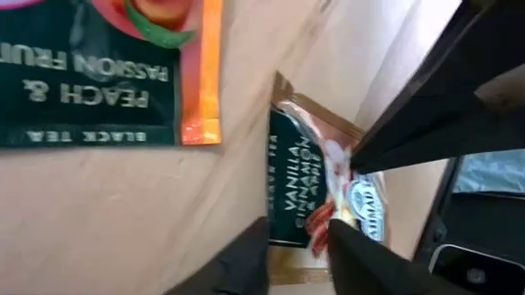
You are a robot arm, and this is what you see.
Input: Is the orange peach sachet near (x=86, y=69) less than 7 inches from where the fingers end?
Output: yes
